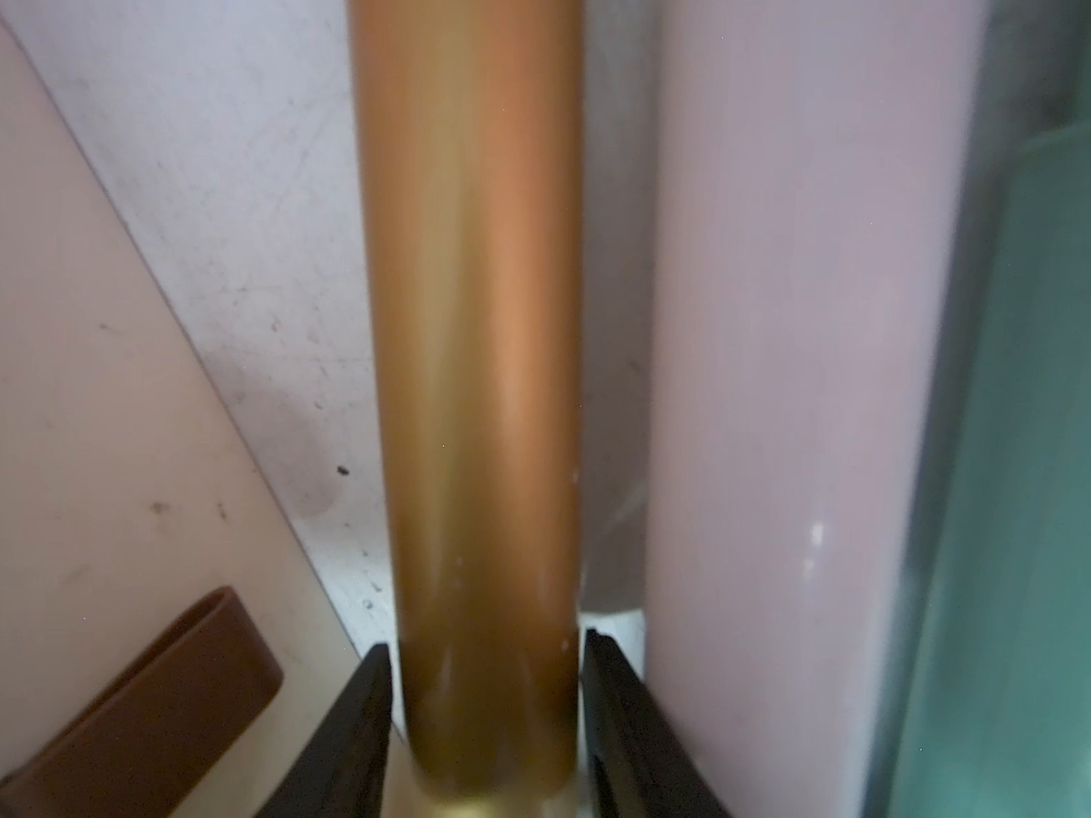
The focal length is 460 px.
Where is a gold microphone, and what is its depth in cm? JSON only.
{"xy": [477, 350], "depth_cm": 6.6}
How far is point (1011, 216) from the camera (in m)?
0.065
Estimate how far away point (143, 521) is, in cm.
8.4
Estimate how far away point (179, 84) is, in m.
0.088
